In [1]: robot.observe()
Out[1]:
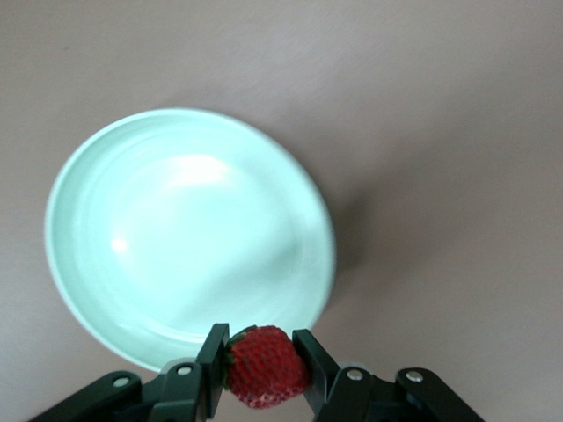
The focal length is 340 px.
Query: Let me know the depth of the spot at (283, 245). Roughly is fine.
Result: About 0.24 m.
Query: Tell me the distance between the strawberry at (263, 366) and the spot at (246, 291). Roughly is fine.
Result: That's roughly 0.13 m.
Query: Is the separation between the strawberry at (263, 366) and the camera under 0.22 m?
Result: Yes
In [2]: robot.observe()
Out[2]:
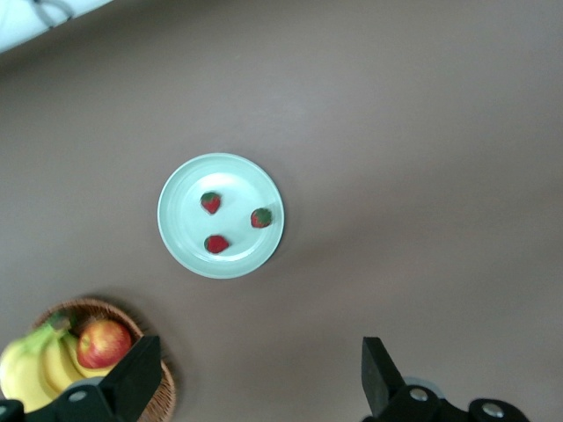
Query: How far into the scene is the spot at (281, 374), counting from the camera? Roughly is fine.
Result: Close to 0.60 m.
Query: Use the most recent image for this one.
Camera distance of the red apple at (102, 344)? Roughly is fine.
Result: Roughly 0.52 m from the viewpoint.
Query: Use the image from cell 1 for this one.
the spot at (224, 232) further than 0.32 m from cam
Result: No
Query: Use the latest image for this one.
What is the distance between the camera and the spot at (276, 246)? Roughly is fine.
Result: It's about 0.54 m away.
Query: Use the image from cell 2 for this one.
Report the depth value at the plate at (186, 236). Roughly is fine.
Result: Roughly 0.55 m from the viewpoint.
